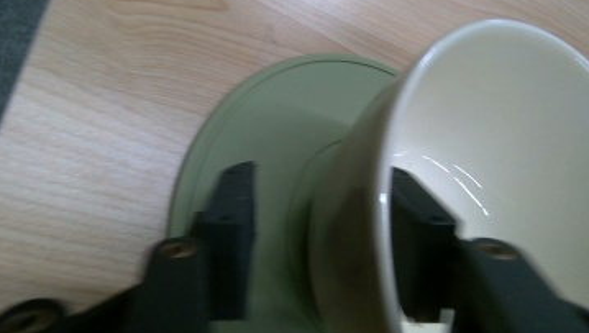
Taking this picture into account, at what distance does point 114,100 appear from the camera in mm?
115

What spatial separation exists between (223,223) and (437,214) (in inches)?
1.72

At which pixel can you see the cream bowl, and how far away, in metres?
(509, 164), 0.135 metres

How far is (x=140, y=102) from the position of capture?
11.8 cm

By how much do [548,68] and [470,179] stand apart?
0.166 ft

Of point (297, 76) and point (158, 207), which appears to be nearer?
point (158, 207)

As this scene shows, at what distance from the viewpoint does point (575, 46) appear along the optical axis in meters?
0.262

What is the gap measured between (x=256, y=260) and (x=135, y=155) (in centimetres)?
5.3

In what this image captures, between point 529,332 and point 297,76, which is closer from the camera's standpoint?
point 529,332

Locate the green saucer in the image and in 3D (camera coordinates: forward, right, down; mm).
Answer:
[263, 130], at (131, -12, -13)

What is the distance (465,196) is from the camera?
0.471 ft

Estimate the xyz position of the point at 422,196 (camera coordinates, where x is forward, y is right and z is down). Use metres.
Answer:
(0.082, 0.029, 0.007)

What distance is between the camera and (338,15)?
6.61 inches

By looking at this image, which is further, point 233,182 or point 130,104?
point 130,104

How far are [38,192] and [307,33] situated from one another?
11.8 cm

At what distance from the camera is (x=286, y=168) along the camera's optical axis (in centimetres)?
13.2

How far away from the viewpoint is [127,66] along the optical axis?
12.0cm

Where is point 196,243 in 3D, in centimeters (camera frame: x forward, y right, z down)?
(7.1, -2.0, 1.6)

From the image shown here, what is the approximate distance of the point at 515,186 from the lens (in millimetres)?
137
